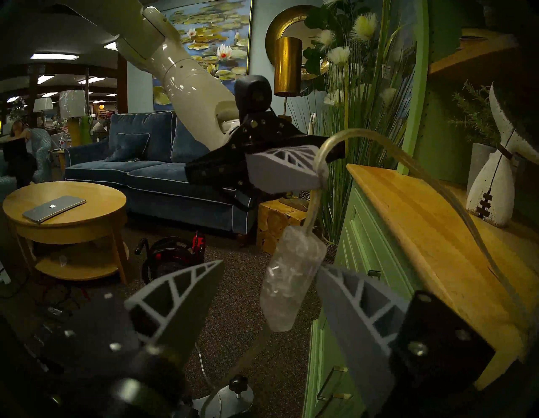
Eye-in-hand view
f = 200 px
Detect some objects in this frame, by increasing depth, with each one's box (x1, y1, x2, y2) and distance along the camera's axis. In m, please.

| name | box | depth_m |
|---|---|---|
| white flower | [350, 13, 378, 42] | 0.618 |
| white flower | [327, 46, 350, 66] | 0.846 |
| round wooden coffee table | [3, 181, 131, 284] | 0.886 |
| white flower | [380, 87, 397, 106] | 0.888 |
| white flower | [323, 89, 344, 106] | 1.068 |
| white flower | [314, 29, 335, 50] | 1.190 |
| wooden box | [257, 200, 307, 255] | 1.414 |
| gold table lamp | [274, 37, 302, 121] | 1.443 |
| blue sofa | [65, 111, 256, 234] | 1.490 |
| potted green plant | [303, 0, 415, 255] | 1.558 |
| round gold mirror | [265, 5, 328, 80] | 1.683 |
| water lily painting | [153, 0, 252, 111] | 1.923 |
| white flower | [216, 44, 232, 61] | 1.989 |

